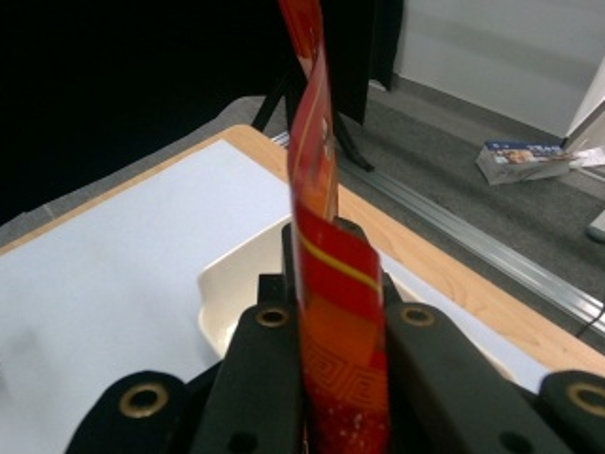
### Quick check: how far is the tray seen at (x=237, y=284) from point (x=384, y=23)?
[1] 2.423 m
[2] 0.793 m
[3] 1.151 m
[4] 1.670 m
[4] 1.670 m

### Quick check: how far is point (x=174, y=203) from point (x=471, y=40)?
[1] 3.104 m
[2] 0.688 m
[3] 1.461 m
[3] 1.461 m

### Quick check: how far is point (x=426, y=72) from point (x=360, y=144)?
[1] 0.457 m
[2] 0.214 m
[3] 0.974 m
[1] 0.457 m

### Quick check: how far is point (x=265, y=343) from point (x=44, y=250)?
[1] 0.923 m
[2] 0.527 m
[2] 0.527 m

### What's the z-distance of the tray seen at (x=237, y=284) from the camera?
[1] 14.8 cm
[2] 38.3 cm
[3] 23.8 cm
[2] 38.3 cm

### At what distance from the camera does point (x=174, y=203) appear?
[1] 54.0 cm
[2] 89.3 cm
[1] 54.0 cm

